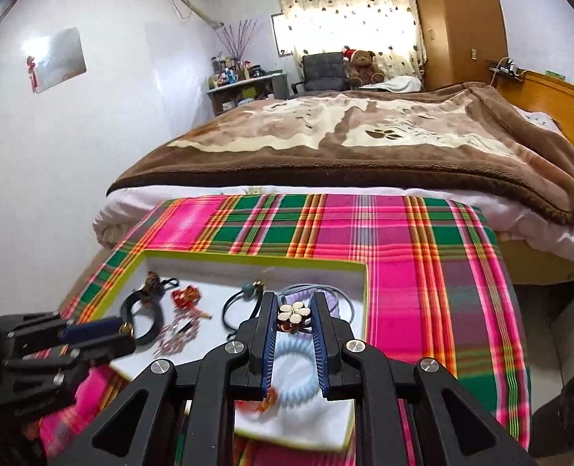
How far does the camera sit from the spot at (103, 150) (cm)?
About 115.2 cm.

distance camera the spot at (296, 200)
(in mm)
It's roughly 358 mm from the lens.

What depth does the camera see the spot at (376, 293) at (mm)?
Somewhere near 211 mm.

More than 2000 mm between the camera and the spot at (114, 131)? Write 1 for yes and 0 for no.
0

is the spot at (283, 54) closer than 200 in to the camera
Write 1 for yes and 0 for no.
1

